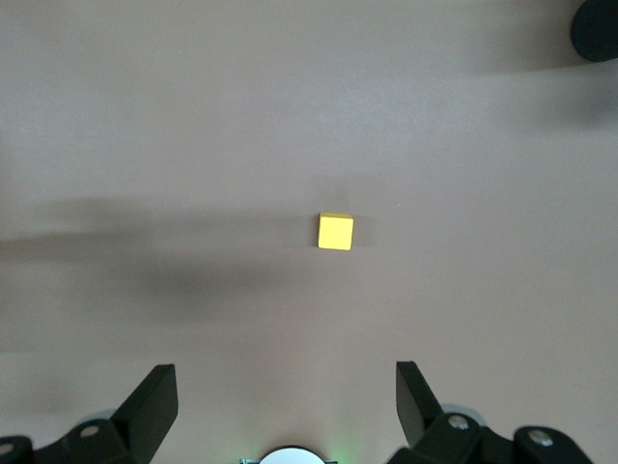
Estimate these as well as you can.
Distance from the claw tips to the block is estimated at 16.3 inches.
